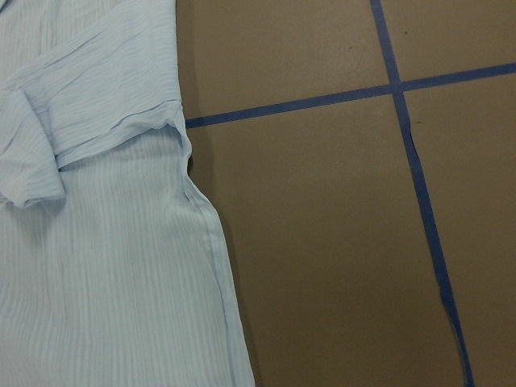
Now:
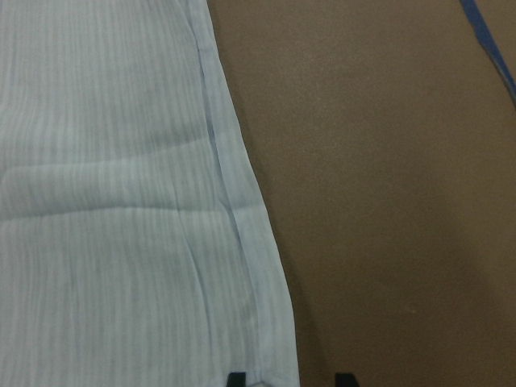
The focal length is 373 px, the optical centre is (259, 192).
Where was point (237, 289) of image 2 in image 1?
out of view
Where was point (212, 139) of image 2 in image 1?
out of view
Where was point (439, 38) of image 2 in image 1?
[408, 293]
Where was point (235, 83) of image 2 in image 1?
[250, 332]
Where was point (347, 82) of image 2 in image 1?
[333, 336]
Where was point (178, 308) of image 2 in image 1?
out of view
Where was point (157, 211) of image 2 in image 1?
out of view
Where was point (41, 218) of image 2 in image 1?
out of view
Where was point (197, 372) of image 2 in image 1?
out of view
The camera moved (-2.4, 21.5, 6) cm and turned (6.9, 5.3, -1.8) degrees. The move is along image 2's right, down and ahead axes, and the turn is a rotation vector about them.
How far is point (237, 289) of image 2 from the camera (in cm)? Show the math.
Same point in image 1: out of view, so can't triangulate
Depth by eye ≈ 17.5 cm
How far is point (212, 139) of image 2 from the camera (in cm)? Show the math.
Same point in image 1: out of view, so can't triangulate
Depth by eye ≈ 20.7 cm
